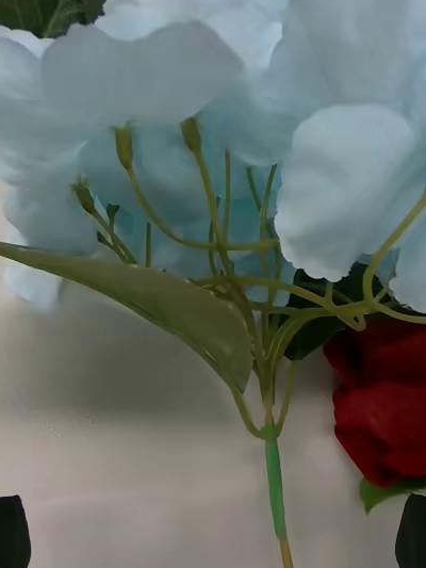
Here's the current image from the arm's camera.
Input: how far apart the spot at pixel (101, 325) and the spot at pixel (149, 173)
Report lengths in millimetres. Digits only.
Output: 73
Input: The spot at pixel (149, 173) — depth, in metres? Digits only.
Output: 0.102
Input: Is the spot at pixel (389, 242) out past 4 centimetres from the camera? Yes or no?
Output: yes
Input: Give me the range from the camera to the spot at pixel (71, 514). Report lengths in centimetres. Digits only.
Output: 13.9
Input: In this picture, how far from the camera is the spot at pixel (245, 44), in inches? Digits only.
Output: 3.2
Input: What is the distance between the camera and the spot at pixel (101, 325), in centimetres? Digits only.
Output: 15.5
